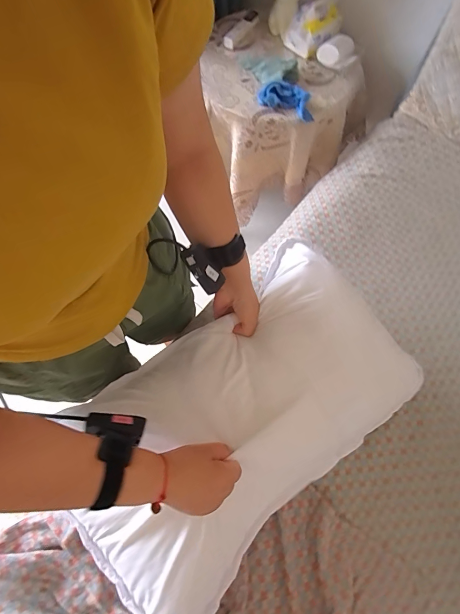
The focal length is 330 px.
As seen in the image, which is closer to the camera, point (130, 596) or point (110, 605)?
point (130, 596)

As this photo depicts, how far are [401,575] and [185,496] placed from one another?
19.24 inches

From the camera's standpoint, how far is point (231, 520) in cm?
48.0

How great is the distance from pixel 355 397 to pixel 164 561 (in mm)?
353

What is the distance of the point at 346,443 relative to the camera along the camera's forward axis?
1.780ft

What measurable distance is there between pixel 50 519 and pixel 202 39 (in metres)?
0.719

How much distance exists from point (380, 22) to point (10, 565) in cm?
139.5

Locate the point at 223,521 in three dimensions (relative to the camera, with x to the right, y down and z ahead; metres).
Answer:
(-0.009, 0.307, 0.472)

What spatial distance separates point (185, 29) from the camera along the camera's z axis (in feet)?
0.908

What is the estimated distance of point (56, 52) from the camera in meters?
0.171

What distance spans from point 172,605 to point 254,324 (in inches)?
16.07

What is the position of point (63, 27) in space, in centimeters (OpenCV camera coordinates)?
(-8.5, -14.2, 16.7)

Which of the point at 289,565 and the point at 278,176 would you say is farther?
the point at 278,176

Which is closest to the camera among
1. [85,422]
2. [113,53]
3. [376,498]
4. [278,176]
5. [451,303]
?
[113,53]

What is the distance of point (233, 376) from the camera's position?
1.660 ft

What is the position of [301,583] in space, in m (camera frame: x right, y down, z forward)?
(0.124, 0.481, 0.572)

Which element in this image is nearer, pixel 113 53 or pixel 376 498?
pixel 113 53

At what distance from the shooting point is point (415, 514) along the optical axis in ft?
2.032

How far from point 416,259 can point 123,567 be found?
831 mm

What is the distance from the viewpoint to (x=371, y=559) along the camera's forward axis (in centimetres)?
59.1

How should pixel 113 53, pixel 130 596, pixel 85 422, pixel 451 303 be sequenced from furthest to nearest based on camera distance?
pixel 451 303 → pixel 130 596 → pixel 85 422 → pixel 113 53

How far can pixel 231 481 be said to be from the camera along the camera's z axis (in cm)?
41.9

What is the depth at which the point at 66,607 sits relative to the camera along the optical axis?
538mm
